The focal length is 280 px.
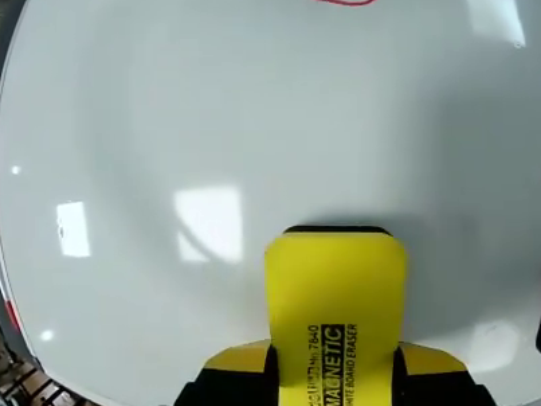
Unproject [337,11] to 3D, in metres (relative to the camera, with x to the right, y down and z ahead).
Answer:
(0.025, -0.088, 0.106)

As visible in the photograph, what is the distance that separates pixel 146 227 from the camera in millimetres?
137

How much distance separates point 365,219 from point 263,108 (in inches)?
2.53

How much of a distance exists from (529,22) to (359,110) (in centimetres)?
11.8

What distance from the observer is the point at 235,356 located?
0.287 ft

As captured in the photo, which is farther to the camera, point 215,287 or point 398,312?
point 215,287

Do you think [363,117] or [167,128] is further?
[167,128]

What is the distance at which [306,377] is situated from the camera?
0.09 metres

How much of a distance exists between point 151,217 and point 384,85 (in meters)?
0.12

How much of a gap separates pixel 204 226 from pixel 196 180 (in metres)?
0.02

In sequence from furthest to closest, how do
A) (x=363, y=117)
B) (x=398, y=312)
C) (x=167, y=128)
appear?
1. (x=167, y=128)
2. (x=363, y=117)
3. (x=398, y=312)

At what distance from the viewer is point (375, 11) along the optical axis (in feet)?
0.33

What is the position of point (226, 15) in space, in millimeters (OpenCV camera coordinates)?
(-27, -92, 118)

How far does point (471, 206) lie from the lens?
0.10 metres

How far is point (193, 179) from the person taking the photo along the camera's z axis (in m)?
0.13

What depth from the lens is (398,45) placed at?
0.10 meters

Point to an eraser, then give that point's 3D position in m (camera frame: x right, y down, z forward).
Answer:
(336, 338), at (0.021, 0.046, 0.087)

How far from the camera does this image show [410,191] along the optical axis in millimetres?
106
